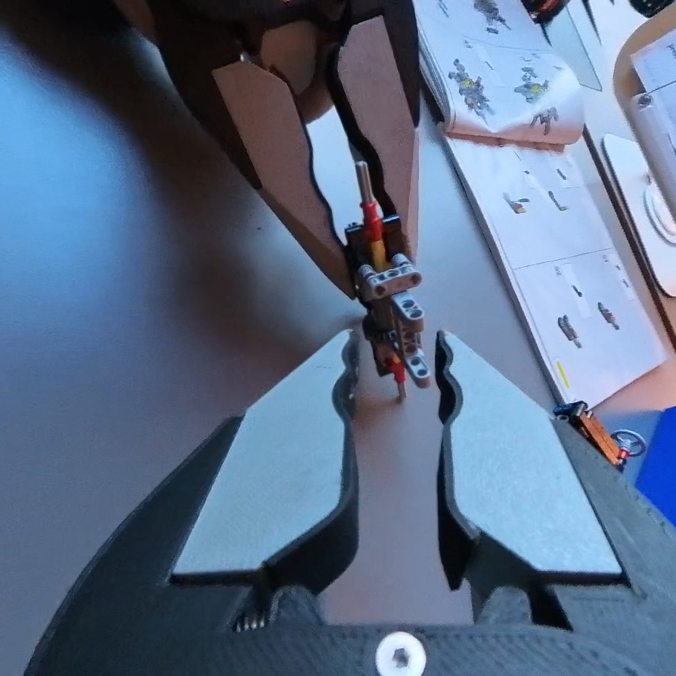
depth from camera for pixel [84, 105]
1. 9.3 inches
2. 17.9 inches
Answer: 1.
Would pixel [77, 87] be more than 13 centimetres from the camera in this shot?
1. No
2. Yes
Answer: 2.
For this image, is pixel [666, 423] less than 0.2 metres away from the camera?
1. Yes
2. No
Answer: 2.
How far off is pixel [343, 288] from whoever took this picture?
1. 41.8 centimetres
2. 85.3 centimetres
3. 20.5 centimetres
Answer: 3.
